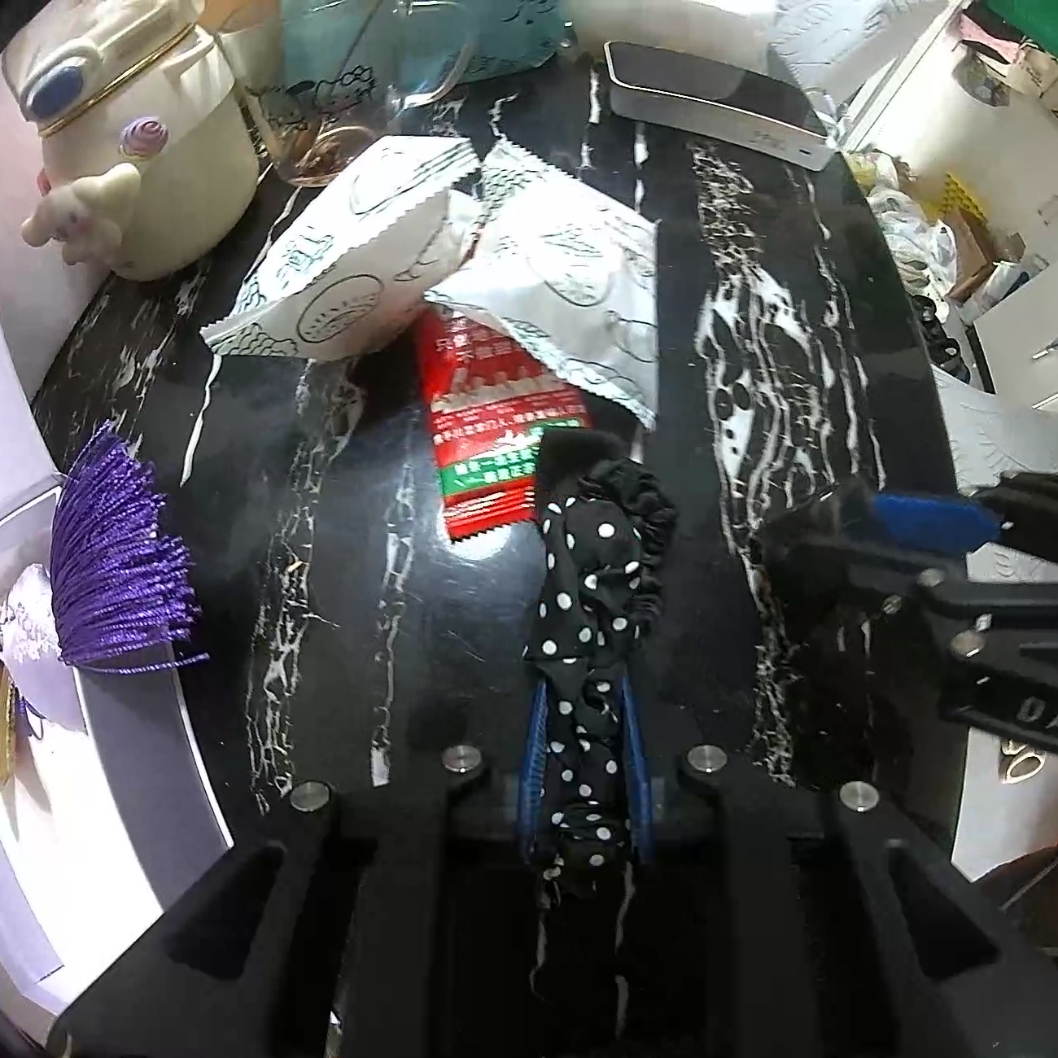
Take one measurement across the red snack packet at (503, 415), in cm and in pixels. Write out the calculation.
Real size ≈ 5.7 cm
Edge pixels: (428, 429), (585, 401)
Size in pixels = √((585 − 428)² + (429 − 401)²) = 159 px
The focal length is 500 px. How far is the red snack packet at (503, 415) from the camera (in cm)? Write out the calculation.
Depth = focal length × real size / size in pixels = 500 × 5.7 / 159 = 17.9 cm
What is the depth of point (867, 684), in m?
0.182
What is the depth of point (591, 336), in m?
0.146
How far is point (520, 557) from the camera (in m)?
0.170
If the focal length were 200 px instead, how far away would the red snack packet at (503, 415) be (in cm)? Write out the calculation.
Depth = focal length × real size / size in pixels = 200 × 5.7 / 159 = 7.2 cm
